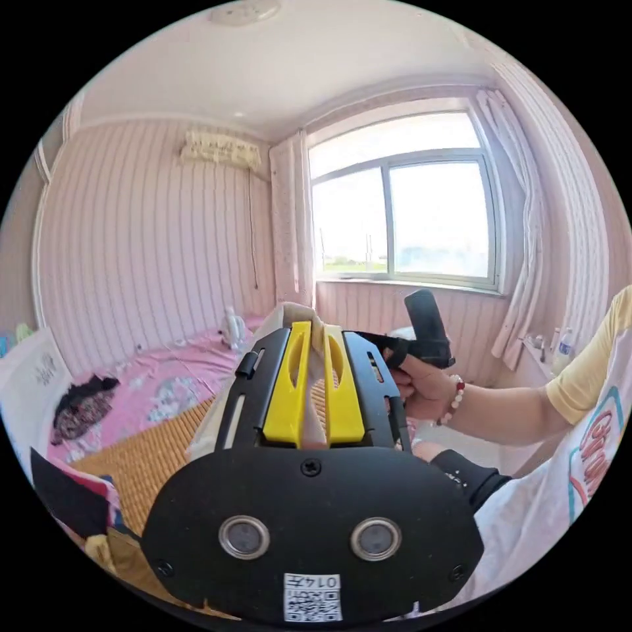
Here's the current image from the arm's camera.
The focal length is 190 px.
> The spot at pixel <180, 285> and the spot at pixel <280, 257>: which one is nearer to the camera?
The spot at pixel <180, 285>
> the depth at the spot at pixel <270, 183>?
Around 2.22 m
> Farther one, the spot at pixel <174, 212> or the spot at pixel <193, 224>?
The spot at pixel <193, 224>
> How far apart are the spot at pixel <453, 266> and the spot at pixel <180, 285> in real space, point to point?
Around 2.72 m
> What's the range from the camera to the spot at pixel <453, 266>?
Around 1.43 m
